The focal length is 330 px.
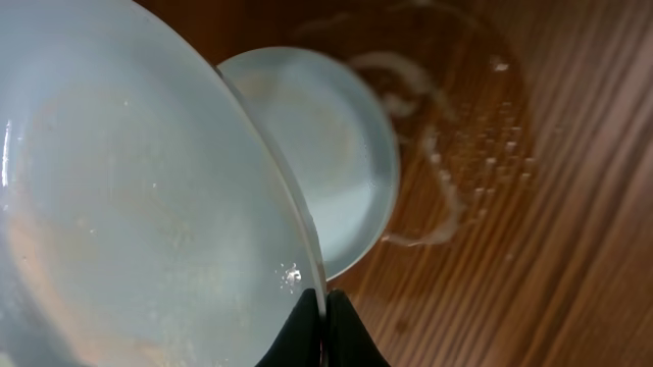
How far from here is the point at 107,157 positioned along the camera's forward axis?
0.12m

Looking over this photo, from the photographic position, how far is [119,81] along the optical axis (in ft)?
0.36

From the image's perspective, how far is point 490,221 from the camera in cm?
23.5

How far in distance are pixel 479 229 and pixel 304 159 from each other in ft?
0.45

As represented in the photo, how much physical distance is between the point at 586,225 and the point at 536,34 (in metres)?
0.14

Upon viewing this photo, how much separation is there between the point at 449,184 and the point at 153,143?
0.20m

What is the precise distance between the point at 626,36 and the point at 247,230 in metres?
0.27

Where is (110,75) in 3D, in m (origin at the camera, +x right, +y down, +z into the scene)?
(-0.071, -0.036, 0.110)

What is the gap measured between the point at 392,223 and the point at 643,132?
174 mm

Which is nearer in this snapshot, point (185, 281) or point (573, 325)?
point (185, 281)

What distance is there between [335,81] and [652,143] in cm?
21.5

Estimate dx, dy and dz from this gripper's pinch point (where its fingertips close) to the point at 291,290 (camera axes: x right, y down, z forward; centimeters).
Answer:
(-1.0, -0.1, 0.8)

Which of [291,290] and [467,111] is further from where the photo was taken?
[467,111]

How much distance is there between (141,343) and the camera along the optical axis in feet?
0.42

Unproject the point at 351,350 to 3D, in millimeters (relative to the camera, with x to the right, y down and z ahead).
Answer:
(5, 31, 60)

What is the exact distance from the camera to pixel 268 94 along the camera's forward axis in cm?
25.9

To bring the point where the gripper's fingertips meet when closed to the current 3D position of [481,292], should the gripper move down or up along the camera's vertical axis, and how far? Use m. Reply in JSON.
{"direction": "down", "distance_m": 0.045}

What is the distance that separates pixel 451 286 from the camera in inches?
9.57

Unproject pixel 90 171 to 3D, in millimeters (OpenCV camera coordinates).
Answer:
(-88, -4, 124)

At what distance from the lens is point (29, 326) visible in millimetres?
136

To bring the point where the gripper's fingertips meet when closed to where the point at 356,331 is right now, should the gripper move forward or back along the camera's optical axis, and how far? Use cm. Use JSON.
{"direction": "back", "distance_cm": 2.8}

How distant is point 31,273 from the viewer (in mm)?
136

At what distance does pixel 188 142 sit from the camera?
10.8cm

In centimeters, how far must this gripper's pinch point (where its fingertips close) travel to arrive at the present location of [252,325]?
3.2

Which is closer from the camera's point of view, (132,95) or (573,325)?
(132,95)
